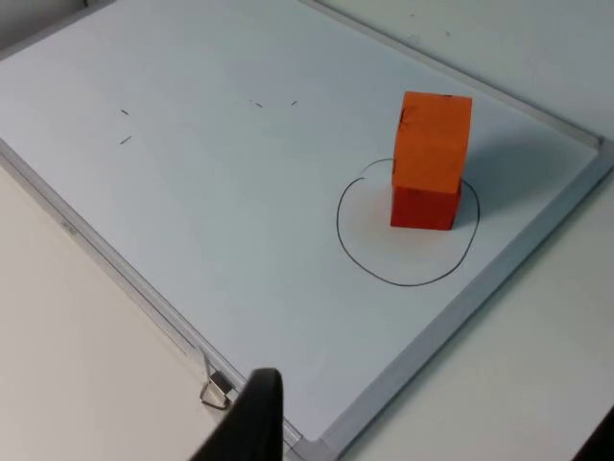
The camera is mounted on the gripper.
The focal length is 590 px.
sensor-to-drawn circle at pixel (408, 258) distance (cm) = 47
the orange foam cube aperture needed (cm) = 5
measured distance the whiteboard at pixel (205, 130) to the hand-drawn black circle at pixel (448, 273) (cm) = 28
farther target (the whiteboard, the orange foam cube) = whiteboard
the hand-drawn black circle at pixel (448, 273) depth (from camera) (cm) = 46
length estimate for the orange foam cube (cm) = 11
